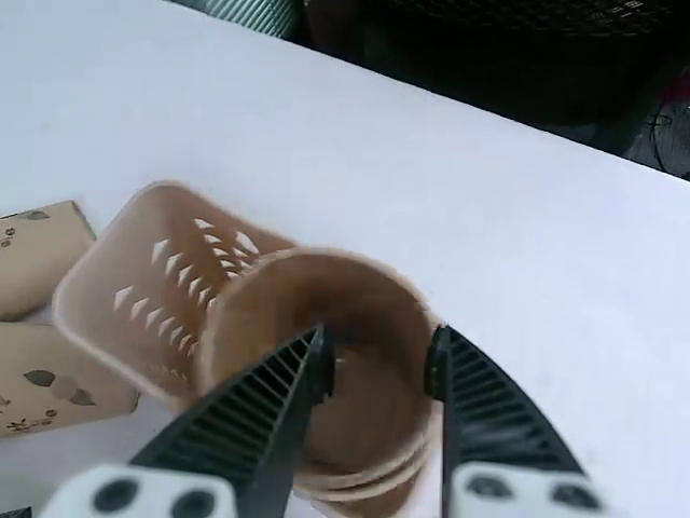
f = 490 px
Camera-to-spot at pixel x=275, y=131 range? Roughly 40.4 centimetres
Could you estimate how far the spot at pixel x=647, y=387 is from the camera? Roughly 32.2 centimetres
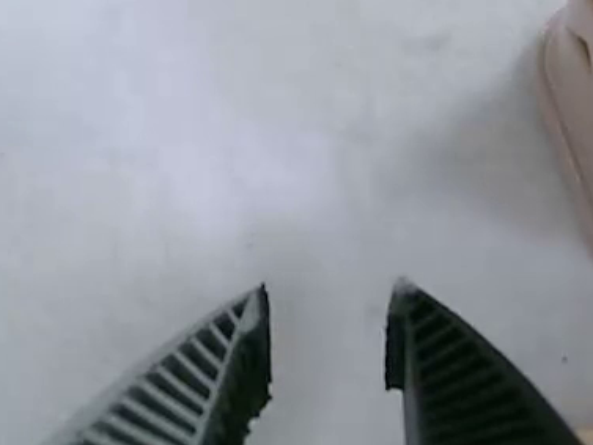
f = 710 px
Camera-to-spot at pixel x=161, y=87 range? Roughly 19.2 centimetres
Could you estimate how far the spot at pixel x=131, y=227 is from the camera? Roughly 18.7 centimetres
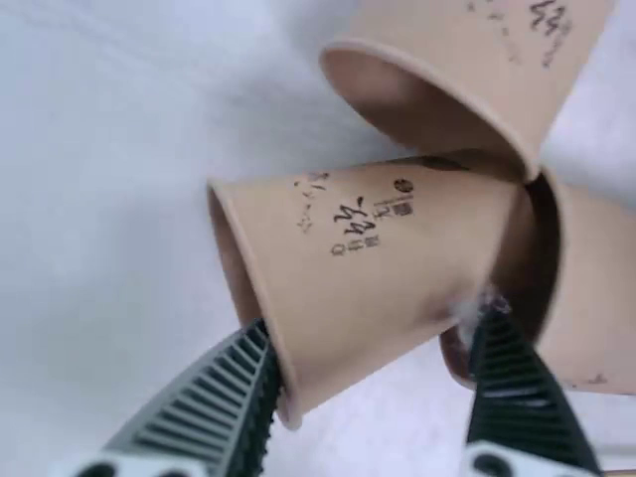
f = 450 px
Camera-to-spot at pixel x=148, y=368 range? Roughly 20.1 centimetres
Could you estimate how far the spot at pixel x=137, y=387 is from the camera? Roughly 20.3 centimetres
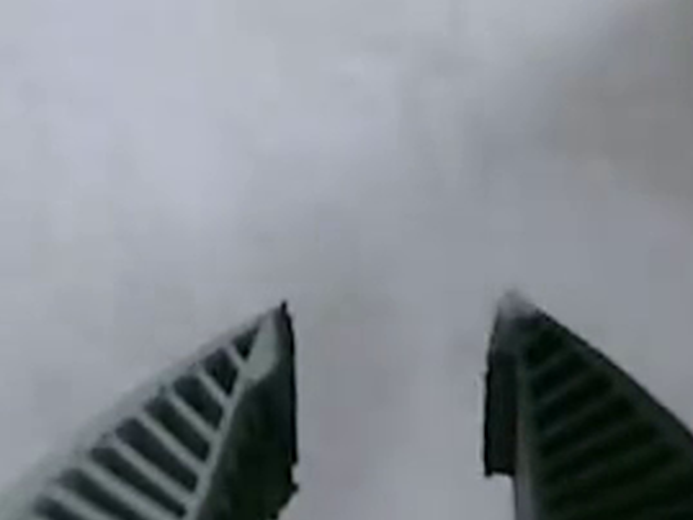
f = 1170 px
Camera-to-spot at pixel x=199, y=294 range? Roughly 18.3 centimetres
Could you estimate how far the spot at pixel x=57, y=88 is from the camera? Roughly 18.8 centimetres
